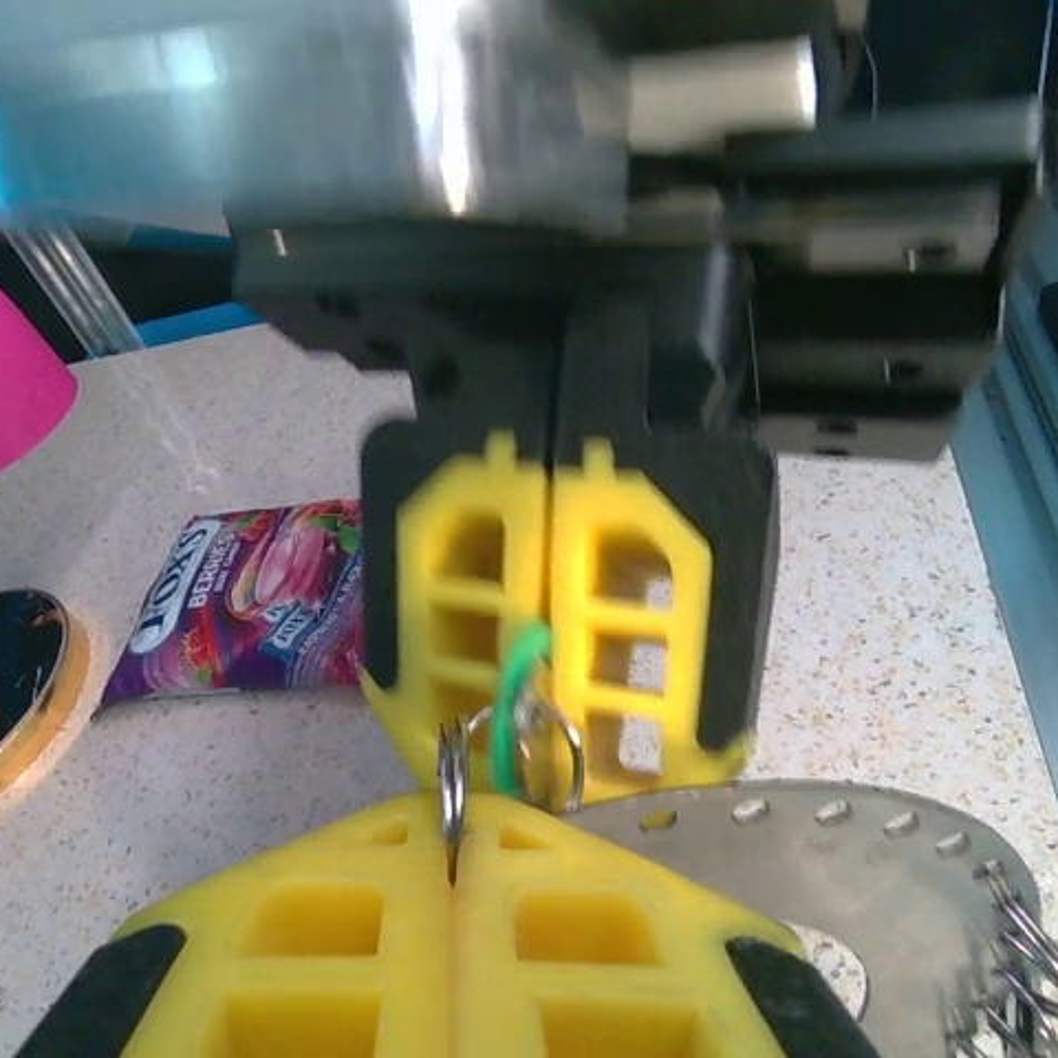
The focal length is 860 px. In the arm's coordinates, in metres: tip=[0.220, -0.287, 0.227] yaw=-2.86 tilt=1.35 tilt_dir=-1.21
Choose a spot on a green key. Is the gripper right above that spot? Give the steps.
Green key: at (512, 710)
Going straight down, the gripper lands: below the image
Offset right in the image ≈ 0.006 m
Offset up in the image ≈ 0.020 m
Image right, in the arm's axes = (cos(yaw), sin(yaw)) = (cos(-2.86), sin(-2.86)) = (-0.961, -0.278)
Image up, in the arm's axes = (-sin(yaw), cos(yaw)) = (0.278, -0.961)
Move = offset right × image right + offset up × image up = 0.006 × (-0.961, -0.278) + 0.020 × (0.278, -0.961) = (0.000, -0.021) m
Target = tip + move = (0.220, -0.287) + (0.000, -0.021) = (0.220, -0.308) m
Distance to move = √(0.000² + (-0.021)²) = 0.021 m
Lined up (within 0.02 m)? 0.021 ≥ 0.02, so no
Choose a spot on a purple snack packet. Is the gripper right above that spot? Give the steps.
Purple snack packet: at (234, 600)
Going straight down, the gripper lands: below the image
Offset right in the image ≈ -0.178 m
Offset up in the image ≈ 0.253 m
Image right, in the arm's axes = (cos(yaw), sin(yaw)) = (cos(-2.86), sin(-2.86)) = (-0.961, -0.278)
Image up, in the arm's axes = (-sin(yaw), cos(yaw)) = (0.278, -0.961)
Move = offset right × image right + offset up × image up = -0.178 × (-0.961, -0.278) + 0.253 × (0.278, -0.961) = (0.241, -0.194) m
Target = tip + move = (0.220, -0.287) + (0.241, -0.194) = (0.461, -0.481) m
Distance to move = √(0.241² + (-0.194)²) = 0.309 m
Lined up (within 0.02 m)? 0.309 ≥ 0.02, so no
